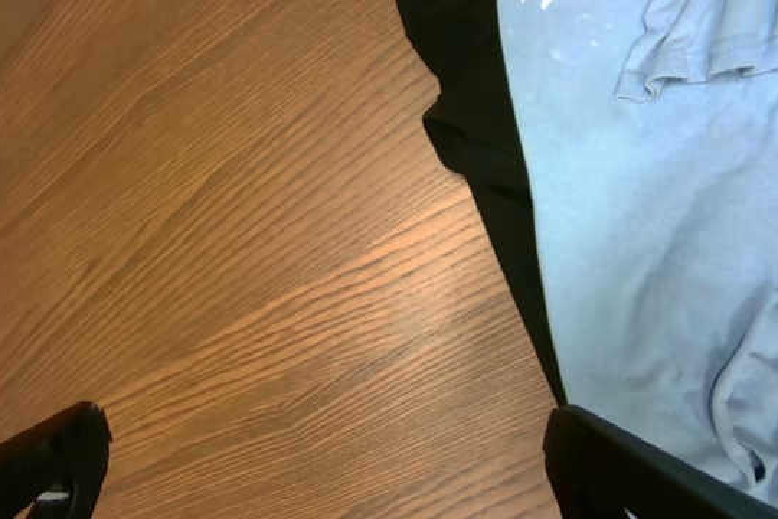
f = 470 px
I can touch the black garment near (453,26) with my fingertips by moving 0.081 meters to the right, 0.082 meters up and 0.267 meters forward.
